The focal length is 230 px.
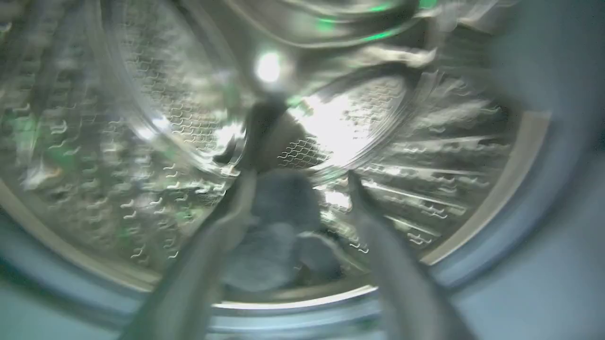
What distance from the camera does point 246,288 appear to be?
0.831ft

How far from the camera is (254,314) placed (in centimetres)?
22.8

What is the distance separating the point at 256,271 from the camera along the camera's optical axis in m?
0.263

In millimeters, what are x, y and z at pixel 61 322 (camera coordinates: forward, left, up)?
(142, 153, -104)

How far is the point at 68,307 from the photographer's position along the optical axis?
0.492 feet

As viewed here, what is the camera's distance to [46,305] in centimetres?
13.8

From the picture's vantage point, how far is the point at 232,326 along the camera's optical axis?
0.218m

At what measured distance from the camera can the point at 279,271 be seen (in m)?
0.266

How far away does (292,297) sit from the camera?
0.798ft

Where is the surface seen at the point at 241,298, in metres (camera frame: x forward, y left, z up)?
(0.241, 0.057, -0.141)

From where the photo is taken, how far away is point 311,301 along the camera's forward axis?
238 millimetres
